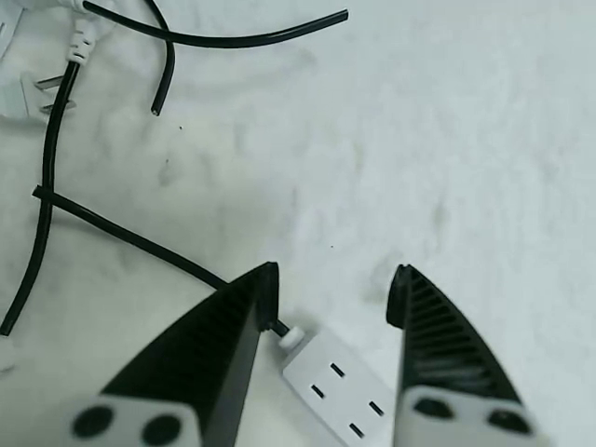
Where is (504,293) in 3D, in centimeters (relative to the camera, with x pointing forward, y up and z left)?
(19.7, -3.3, -9.2)

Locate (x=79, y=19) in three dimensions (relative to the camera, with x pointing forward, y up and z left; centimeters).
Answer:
(20.3, 9.9, 11.0)

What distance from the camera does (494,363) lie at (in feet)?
0.295

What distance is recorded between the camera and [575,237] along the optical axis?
20.0 cm

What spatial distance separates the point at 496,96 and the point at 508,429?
0.177 m

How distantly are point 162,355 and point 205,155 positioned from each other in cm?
12.8

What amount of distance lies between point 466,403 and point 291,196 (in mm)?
137

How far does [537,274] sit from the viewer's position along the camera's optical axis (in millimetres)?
198

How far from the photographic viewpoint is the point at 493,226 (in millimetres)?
200

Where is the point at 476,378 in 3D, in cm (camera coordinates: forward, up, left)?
(8.6, -3.1, -3.4)

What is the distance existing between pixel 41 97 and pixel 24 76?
0.012 metres

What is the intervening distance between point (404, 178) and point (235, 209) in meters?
0.083

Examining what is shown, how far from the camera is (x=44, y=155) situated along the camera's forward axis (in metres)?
0.197

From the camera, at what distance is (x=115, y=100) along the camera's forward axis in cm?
20.6

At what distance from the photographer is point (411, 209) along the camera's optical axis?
201 millimetres

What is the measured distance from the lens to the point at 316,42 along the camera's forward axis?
20.9 cm

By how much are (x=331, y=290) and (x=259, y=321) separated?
0.079 m

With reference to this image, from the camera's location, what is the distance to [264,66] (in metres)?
0.208
